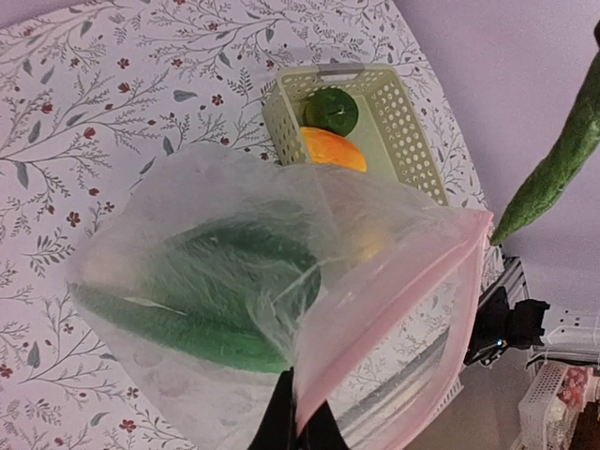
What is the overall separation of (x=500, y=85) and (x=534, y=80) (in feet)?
0.27

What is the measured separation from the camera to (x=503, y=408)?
0.58 m

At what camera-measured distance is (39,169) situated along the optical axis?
0.29 meters

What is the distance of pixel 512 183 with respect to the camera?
0.61 metres

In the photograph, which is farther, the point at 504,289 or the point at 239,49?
the point at 504,289

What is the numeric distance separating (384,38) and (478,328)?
1.981 feet

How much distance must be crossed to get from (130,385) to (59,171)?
0.857ft

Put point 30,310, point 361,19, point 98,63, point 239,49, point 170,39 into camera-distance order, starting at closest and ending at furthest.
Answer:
point 30,310
point 98,63
point 170,39
point 239,49
point 361,19

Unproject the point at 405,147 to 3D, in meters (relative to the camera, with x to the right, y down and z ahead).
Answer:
(0.168, -0.113, 0.467)

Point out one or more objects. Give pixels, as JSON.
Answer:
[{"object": "zip-top bag", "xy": [234, 281]}]

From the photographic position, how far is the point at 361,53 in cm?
52.3

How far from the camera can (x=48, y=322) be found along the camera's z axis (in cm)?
27.1

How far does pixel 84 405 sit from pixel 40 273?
160 mm

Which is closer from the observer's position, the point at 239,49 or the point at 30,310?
the point at 30,310

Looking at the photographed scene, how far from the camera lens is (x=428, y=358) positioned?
48.2cm

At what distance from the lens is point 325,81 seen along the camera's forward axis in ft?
1.32

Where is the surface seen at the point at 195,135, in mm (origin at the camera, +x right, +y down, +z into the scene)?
(-127, -107, 377)

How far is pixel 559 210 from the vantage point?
531 millimetres
